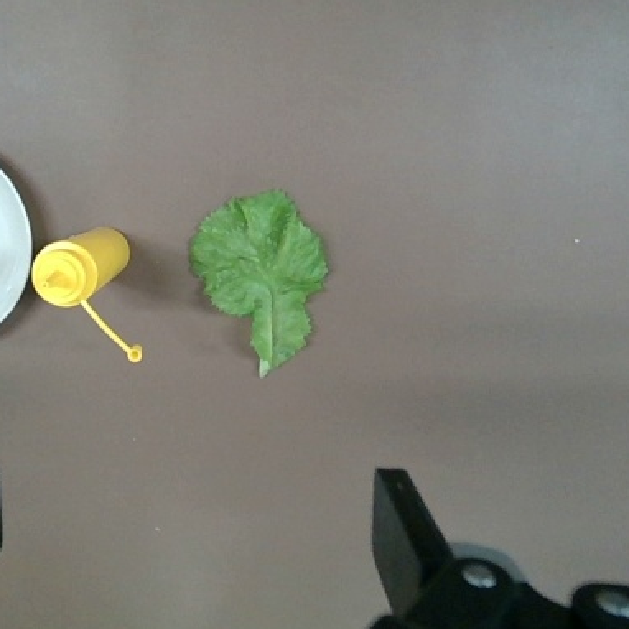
Input: Which side should I shove the yellow squeeze bottle @ [74, 265] from, left or right, so it slides out of the frame across the more distant side edge?
Output: left
Input: Measuring sideways from the yellow squeeze bottle @ [74, 265], which edge of the frame, right or left, could a ruler reach in the shortest distance?
Output: left
